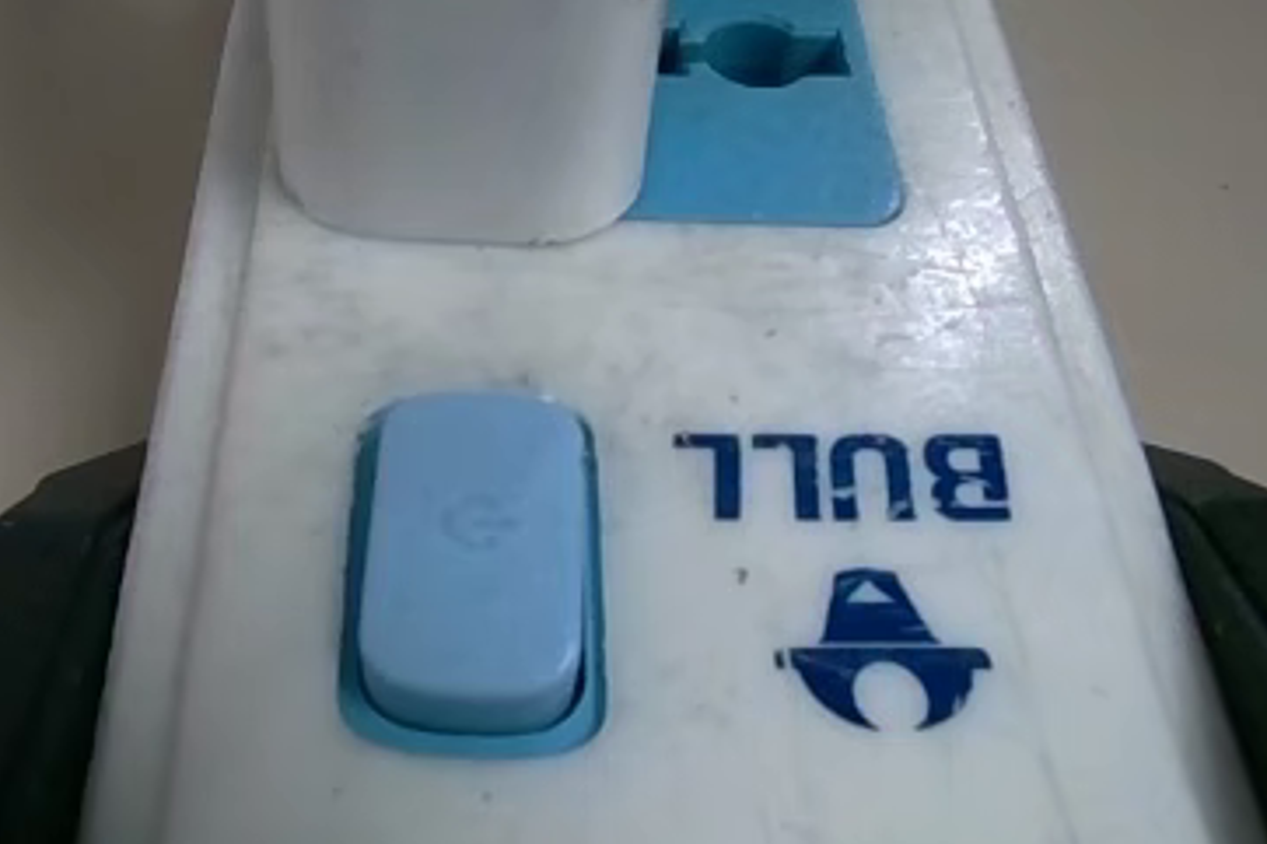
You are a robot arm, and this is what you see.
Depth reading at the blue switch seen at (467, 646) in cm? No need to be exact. 7
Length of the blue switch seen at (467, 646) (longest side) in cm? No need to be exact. 2
